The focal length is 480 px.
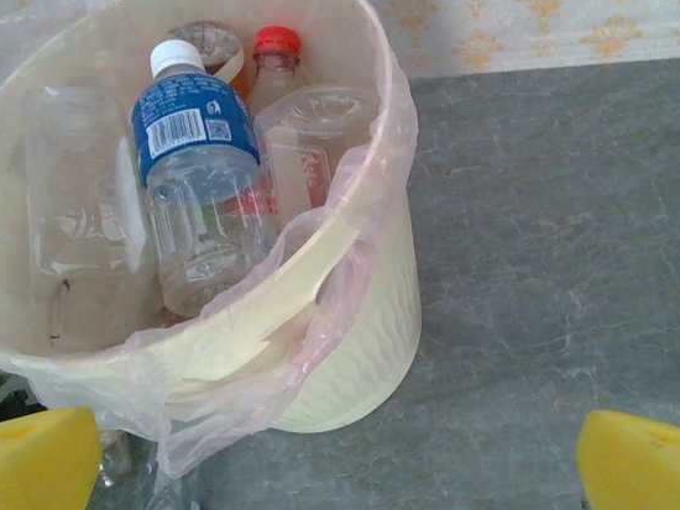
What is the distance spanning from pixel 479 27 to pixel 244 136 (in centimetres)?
41.3

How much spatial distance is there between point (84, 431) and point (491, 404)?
0.387m

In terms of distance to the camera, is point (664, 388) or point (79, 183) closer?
point (79, 183)

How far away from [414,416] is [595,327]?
0.178m

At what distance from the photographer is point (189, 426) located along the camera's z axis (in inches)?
8.31

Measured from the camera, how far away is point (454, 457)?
407mm

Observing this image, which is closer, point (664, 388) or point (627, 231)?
point (664, 388)

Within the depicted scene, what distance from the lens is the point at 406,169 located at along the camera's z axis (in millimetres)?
230

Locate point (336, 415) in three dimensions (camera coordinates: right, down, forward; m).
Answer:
(-0.003, 0.129, 0.389)

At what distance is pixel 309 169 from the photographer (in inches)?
9.43

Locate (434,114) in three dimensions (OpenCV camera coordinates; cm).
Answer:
(11.6, -17.2, 58.9)

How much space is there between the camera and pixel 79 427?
8.7cm

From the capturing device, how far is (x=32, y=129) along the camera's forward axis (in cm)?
27.3

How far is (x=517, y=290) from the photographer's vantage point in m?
0.460

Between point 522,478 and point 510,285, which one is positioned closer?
point 522,478

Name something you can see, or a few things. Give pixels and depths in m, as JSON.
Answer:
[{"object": "cream bin", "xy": [357, 353], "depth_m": 0.299}]

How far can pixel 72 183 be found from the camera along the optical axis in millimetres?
262

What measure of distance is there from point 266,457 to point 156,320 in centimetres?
24.9
